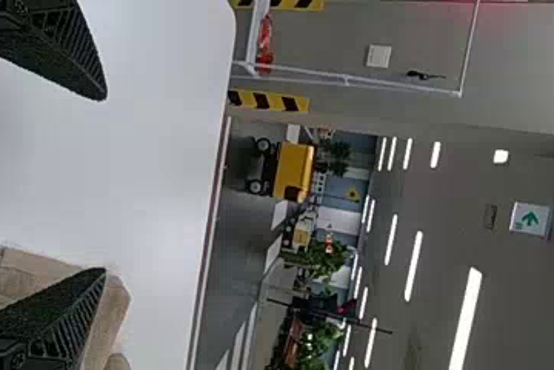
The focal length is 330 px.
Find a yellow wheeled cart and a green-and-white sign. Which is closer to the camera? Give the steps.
Yellow wheeled cart: pixel (293, 171), depth ≈ 413.6 cm
Green-and-white sign: pixel (528, 219), depth ≈ 255.2 cm
Compare the depths: 255.2 < 413.6
Closer: green-and-white sign
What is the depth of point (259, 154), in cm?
467.3
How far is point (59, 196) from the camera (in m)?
0.333
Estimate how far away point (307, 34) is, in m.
2.079
